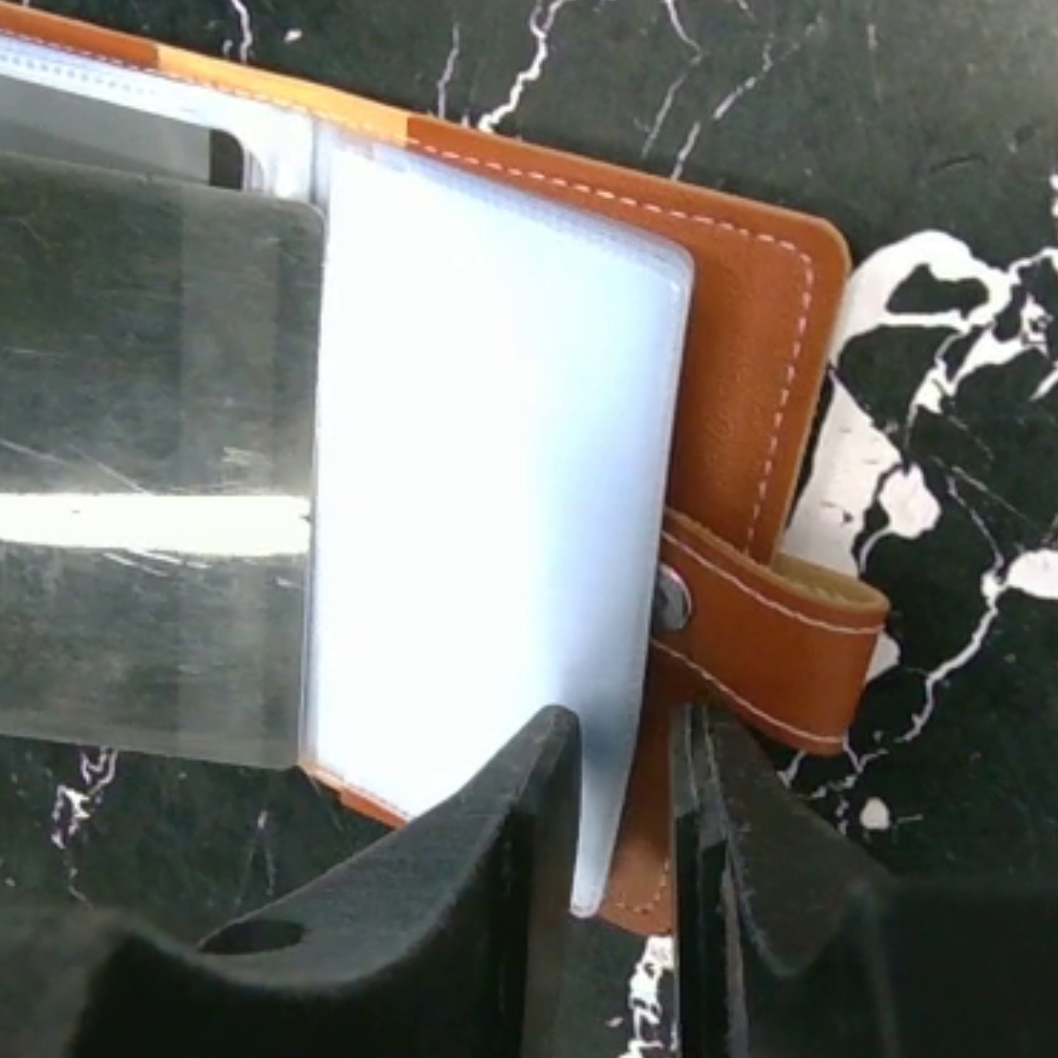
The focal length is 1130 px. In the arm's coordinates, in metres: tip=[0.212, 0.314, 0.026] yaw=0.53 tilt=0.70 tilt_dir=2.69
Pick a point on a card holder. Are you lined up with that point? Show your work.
Card holder: pixel (775, 637)
Spot straight below the gripper: (623, 725)
Gap right in the picture ≈ 0.021 m
Gap up in the picture ≈ 0.016 m
Picture right, in the arm's axes = (cos(yaw), sin(yaw)) = (cos(0.53), sin(0.53)) = (0.863, 0.506)
Picture up, in the arm's axes = (-sin(yaw), cos(yaw)) = (-0.506, 0.863)
Move = gap right * picture right + gap up * picture up = 0.021 * (0.863, 0.506) + 0.016 * (-0.506, 0.863) = (0.010, 0.024) m
Goal = tip + move = (0.212, 0.314) + (0.010, 0.024) = (0.222, 0.338) m
Length of the move = sqrt(0.010^2 + 0.024^2) = 0.026 m
Lined up (within 0.02 m)? 0.026 >= 0.02, so no
